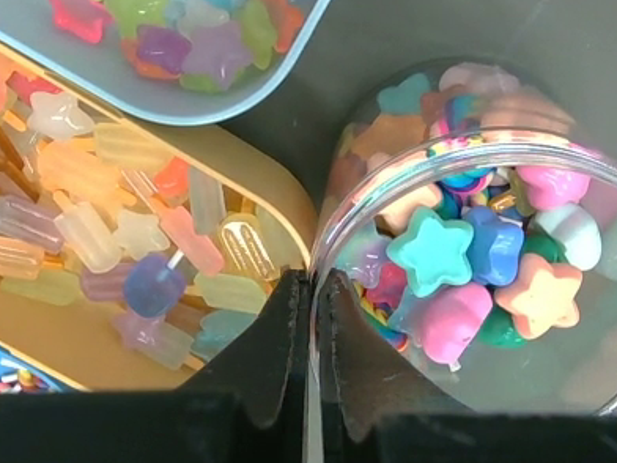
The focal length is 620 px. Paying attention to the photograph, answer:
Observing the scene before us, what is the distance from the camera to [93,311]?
0.242 meters

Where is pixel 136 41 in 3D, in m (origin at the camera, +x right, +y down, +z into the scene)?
(-0.055, -0.060, 0.193)

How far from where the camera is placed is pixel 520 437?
0.033m

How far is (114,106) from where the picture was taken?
0.178 m

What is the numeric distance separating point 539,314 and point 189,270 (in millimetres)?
124

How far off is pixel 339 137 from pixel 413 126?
2.17 inches

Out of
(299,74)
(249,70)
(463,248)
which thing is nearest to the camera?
(463,248)

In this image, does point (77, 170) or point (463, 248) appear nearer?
point (463, 248)

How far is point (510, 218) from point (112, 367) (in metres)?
0.153

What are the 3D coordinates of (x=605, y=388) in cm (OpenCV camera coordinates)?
(7.8, 4.1, 16.2)

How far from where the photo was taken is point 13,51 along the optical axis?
0.561 ft

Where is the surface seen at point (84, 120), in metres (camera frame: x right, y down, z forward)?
(-0.076, -0.037, 0.206)

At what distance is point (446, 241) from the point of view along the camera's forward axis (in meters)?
0.163

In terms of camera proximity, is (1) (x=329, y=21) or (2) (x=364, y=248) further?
(1) (x=329, y=21)

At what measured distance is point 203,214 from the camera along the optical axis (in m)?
0.214

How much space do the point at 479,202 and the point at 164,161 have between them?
4.10 inches

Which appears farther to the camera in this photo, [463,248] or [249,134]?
[249,134]

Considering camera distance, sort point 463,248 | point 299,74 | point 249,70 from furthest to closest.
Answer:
point 299,74 → point 249,70 → point 463,248

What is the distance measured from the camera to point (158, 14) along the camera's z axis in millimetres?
194

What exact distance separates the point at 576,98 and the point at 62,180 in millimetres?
182

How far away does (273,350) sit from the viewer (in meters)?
0.095

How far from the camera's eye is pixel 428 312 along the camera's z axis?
16.7 cm

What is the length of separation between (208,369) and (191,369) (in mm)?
162
